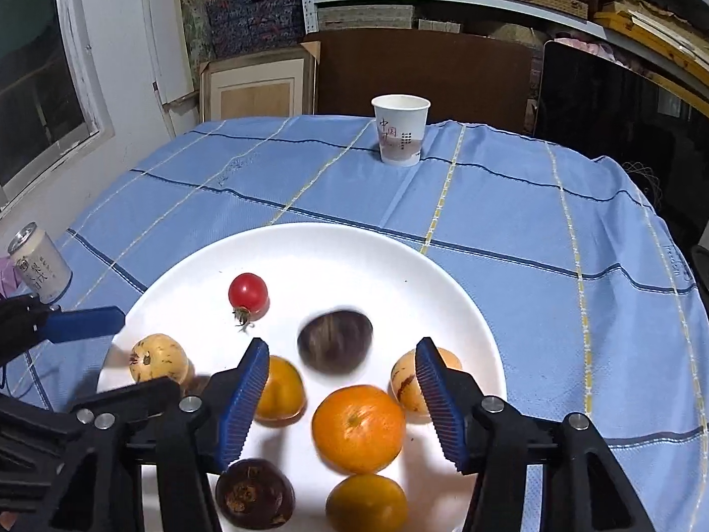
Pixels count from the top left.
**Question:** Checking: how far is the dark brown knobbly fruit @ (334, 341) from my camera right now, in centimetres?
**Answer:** 17.4 cm

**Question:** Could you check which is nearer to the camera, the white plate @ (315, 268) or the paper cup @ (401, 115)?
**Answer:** The white plate

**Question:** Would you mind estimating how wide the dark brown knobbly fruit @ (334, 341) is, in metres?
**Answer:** 0.044 m

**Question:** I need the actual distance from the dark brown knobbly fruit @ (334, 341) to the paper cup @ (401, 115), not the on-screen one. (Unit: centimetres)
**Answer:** 27.9 cm

